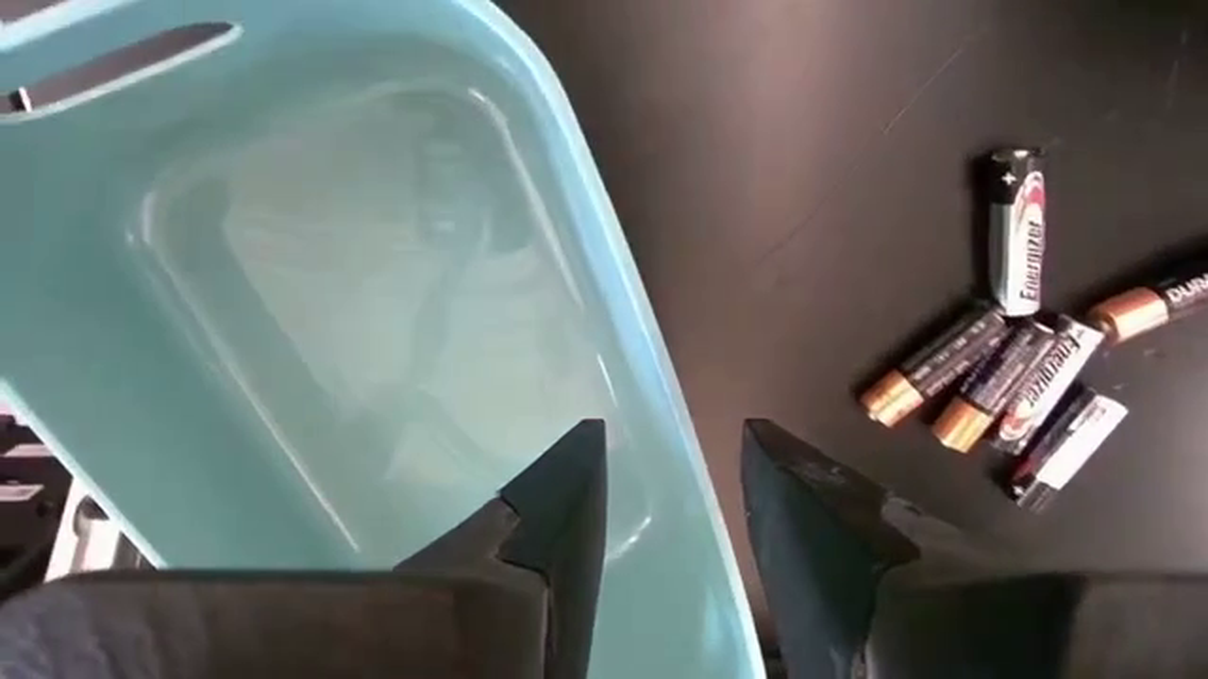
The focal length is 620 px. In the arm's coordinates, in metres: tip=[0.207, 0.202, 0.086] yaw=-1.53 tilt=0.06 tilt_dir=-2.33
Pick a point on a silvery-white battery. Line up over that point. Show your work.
Silvery-white battery: pixel (1016, 172)
Where the gripper would land: (635, 292)
Error right in the image ≈ 0.108 m
Error up in the image ≈ 0.036 m
Image right, in the arm's axes = (cos(yaw), sin(yaw)) = (cos(-1.53), sin(-1.53)) = (0.041, -0.999)
Image up, in the arm's axes = (-sin(yaw), cos(yaw)) = (0.999, 0.041)
Move = error right × image right + error up × image up = 0.108 × (0.041, -0.999) + 0.036 × (0.999, 0.041) = (0.040, -0.106) m
New position = tip + move = (0.207, 0.202) + (0.040, -0.106) = (0.247, 0.096) m
Distance to move = √(0.040² + (-0.106)²) = 0.113 m
Lined up already (within 0.02 m)? 0.113 ≥ 0.02, so no
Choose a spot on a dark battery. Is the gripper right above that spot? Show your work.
Dark battery: pixel (940, 361)
Where the gripper would land: (635, 292)
Error right in the image ≈ 0.098 m
Error up in the image ≈ -0.023 m
Image right, in the arm's axes = (cos(yaw), sin(yaw)) = (cos(-1.53), sin(-1.53)) = (0.041, -0.999)
Image up, in the arm's axes = (-sin(yaw), cos(yaw)) = (0.999, 0.041)
Move = error right × image right + error up × image up = 0.098 × (0.041, -0.999) + (-0.023) × (0.999, 0.041) = (-0.019, -0.099) m
New position = tip + move = (0.207, 0.202) + (-0.019, -0.099) = (0.188, 0.103) m
Distance to move = √((-0.019)² + (-0.099)²) = 0.101 m
Lined up (within 0.02 m)? 0.101 ≥ 0.02, so no
